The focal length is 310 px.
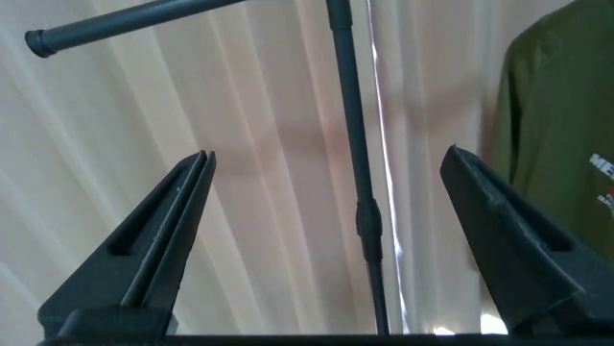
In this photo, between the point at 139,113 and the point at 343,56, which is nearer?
the point at 343,56

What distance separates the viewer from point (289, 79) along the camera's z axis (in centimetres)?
55.2

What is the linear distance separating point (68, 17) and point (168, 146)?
0.252 metres

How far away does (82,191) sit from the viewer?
631 millimetres

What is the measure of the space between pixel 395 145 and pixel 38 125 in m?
0.667

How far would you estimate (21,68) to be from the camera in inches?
20.58

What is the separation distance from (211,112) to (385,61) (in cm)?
32.2

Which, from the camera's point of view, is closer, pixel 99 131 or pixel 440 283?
pixel 99 131

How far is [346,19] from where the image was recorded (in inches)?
8.92

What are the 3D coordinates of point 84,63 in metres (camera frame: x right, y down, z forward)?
(-0.377, -0.188, 0.523)

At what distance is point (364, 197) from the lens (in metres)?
0.305

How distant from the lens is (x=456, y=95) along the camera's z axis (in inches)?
22.38

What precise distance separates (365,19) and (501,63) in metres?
0.259

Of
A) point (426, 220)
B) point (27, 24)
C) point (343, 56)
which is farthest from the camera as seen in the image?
point (426, 220)

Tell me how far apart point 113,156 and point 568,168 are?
2.595ft

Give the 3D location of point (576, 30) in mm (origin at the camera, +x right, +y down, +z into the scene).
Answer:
(375, -200, 428)

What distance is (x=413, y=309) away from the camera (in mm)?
806

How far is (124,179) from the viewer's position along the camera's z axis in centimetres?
62.5

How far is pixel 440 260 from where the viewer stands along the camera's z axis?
0.761 meters

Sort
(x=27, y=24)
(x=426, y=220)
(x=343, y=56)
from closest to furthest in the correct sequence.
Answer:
1. (x=343, y=56)
2. (x=27, y=24)
3. (x=426, y=220)

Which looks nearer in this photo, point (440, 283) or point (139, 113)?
point (139, 113)

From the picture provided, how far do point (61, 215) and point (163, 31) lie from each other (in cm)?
46.5

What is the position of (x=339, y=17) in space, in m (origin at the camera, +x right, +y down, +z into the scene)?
(0.024, -0.112, 0.221)
